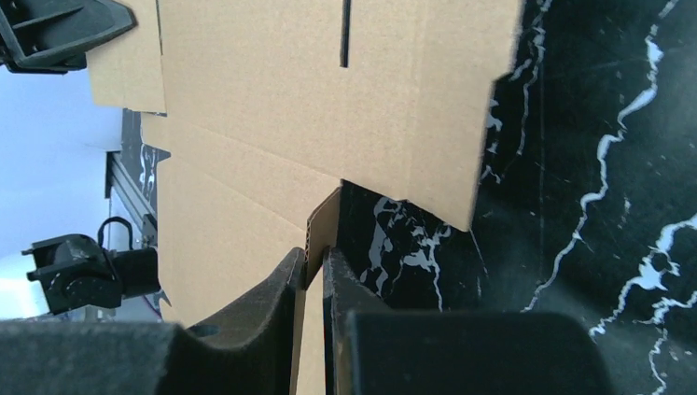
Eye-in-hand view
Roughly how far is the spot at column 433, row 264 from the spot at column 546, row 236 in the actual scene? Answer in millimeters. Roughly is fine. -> Around 65 millimetres.
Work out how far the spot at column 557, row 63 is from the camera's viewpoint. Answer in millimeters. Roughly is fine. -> Around 178 millimetres.
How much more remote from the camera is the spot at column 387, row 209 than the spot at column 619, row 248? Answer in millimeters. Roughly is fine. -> Around 88 millimetres.
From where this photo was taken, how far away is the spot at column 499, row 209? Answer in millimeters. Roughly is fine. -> Around 201 millimetres.
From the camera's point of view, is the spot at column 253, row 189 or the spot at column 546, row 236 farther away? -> The spot at column 253, row 189.
